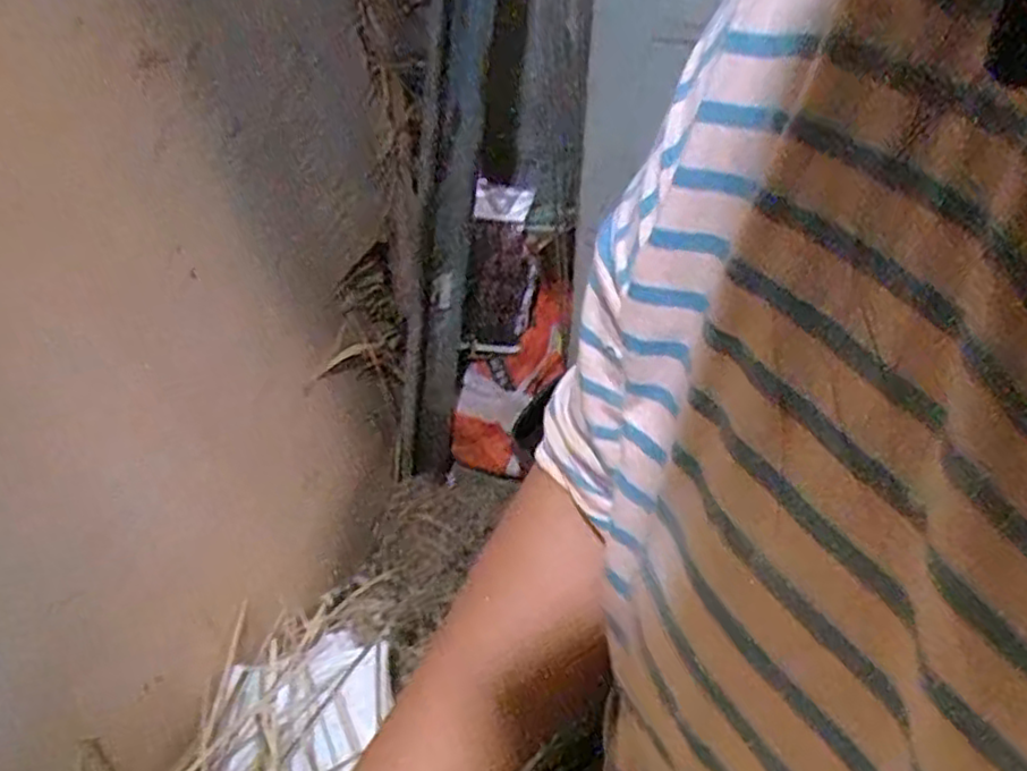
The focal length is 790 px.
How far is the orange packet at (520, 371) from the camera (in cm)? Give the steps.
Opposite edges: (551, 280), (480, 471)
Actual span ≈ 37.7 cm
Span in the image = √((551 - 480)² + (471 - 280)²) = 204 px
Distance from the camera = focal length × actual span / span in the image = 790 × 37.7 / 204 = 146.0 cm
